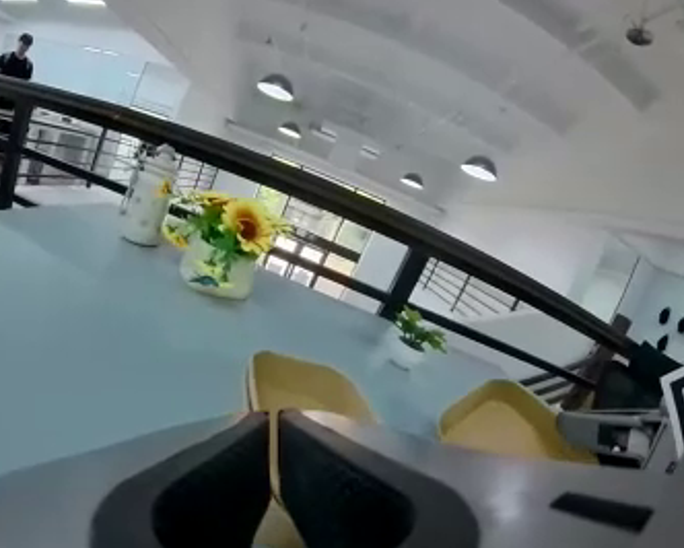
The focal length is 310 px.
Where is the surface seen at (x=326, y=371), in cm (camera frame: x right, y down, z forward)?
(-1.4, 9.8, 30.6)

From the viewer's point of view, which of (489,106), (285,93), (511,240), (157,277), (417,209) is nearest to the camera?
(157,277)

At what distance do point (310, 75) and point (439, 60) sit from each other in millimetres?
2301

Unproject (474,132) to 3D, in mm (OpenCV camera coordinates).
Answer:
(2357, -2380, 5090)

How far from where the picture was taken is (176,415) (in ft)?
0.743

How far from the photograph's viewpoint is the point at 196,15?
10.572ft

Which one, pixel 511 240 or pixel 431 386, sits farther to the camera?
pixel 511 240

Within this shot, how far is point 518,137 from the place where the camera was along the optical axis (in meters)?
4.641

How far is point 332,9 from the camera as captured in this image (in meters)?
3.479

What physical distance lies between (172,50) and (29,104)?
157.09 inches

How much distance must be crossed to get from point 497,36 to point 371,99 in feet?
8.440

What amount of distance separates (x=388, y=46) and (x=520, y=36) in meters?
1.782

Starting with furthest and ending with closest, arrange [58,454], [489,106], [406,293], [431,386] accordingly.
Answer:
[489,106] → [406,293] → [431,386] → [58,454]

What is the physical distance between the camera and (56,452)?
0.134 meters

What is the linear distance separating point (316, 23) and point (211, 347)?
199.90 inches

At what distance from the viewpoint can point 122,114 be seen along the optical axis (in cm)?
69.1

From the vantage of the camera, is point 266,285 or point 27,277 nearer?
point 27,277

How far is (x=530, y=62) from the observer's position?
3.266 m

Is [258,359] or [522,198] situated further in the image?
[522,198]

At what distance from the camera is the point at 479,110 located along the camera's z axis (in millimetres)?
4547

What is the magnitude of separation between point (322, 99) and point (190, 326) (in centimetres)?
626.6

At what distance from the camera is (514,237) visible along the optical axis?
488.5cm

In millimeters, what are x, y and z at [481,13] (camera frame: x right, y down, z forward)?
(1722, -2884, 2885)
